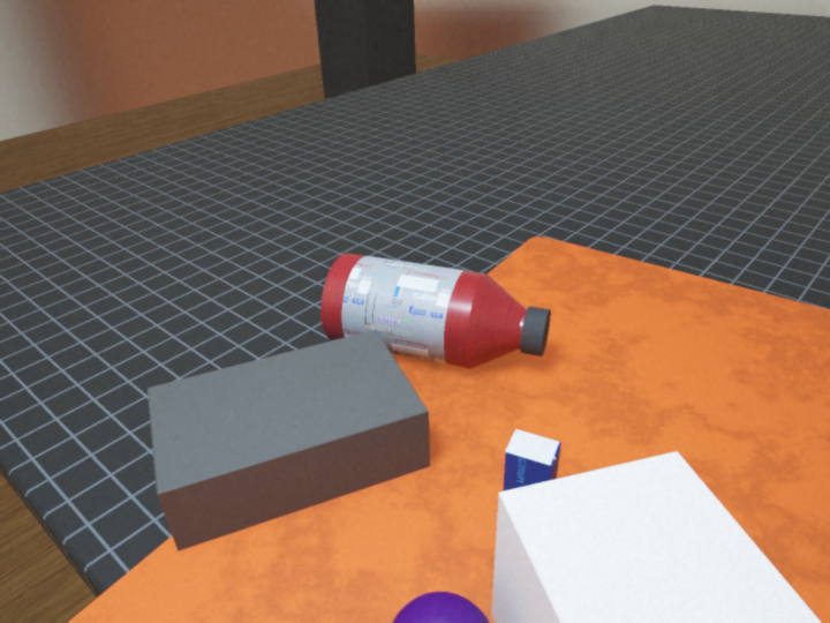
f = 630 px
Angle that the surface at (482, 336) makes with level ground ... 78°
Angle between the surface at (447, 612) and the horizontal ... 13°
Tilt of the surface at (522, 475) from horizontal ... 90°
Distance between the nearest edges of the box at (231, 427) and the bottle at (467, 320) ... 1.1 centimeters
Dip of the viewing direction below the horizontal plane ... 33°
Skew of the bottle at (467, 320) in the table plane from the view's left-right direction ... 20°
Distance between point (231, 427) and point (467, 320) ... 14.8 centimeters
